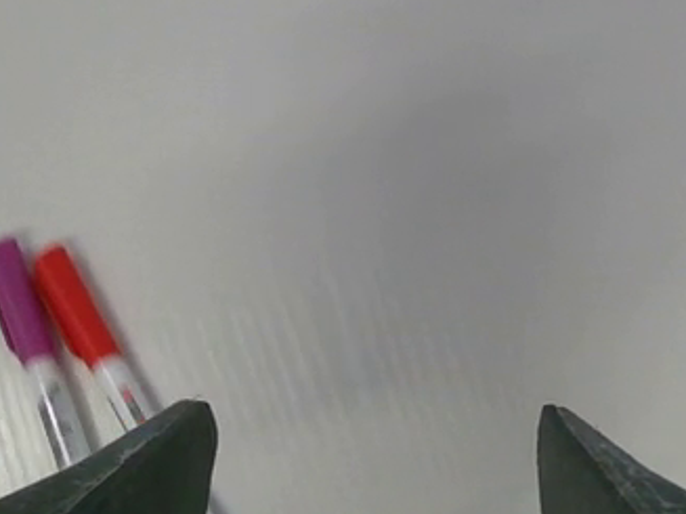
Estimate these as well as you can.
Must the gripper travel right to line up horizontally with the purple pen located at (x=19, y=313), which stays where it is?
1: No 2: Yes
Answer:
1
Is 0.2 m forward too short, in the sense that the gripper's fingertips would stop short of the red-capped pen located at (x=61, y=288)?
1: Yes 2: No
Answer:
2
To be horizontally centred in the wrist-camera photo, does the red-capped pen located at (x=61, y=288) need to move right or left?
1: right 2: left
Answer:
1
